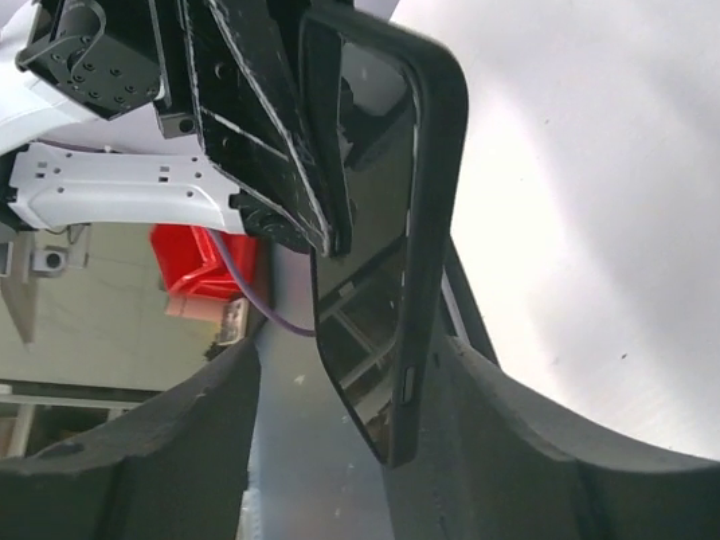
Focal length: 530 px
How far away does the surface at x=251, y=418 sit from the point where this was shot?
It's 13.6cm away.
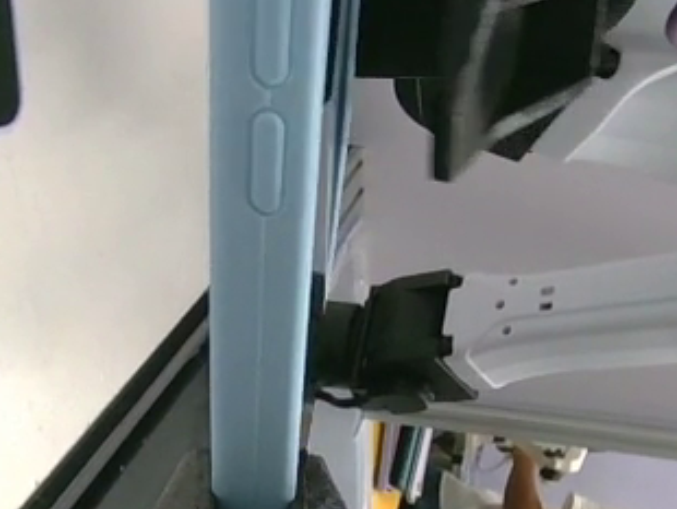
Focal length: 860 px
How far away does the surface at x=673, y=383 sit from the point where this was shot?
It's 88.9cm away.
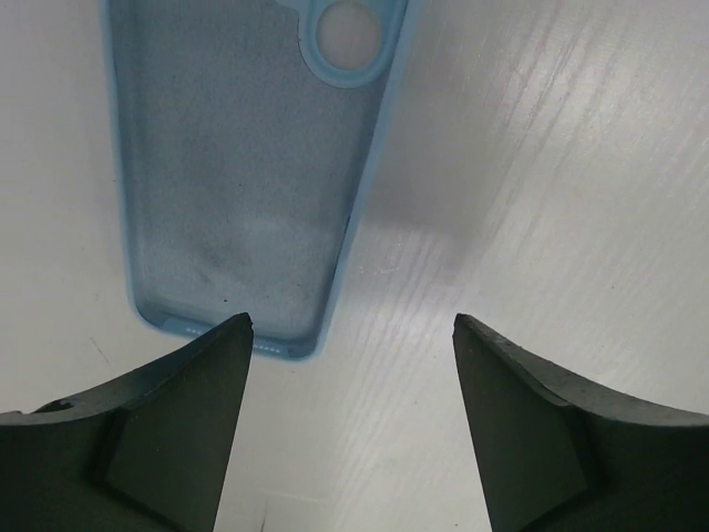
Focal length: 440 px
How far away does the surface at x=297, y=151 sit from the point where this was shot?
It's 13.3cm away.
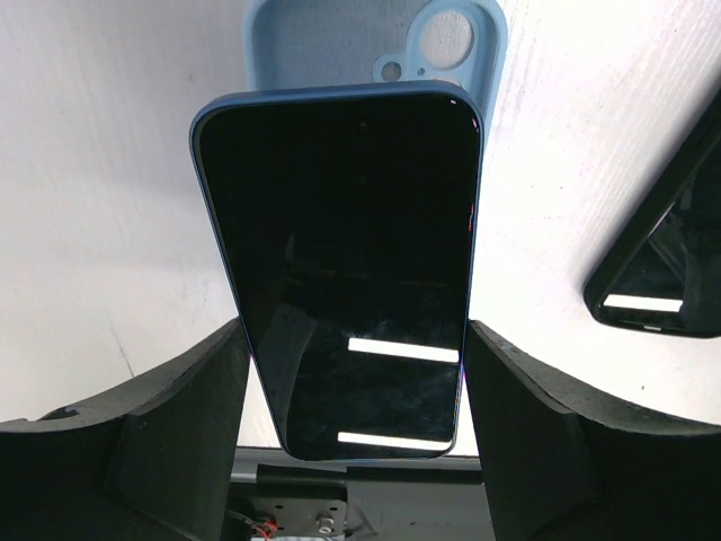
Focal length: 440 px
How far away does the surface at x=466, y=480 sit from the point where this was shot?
It's 31.9cm away.
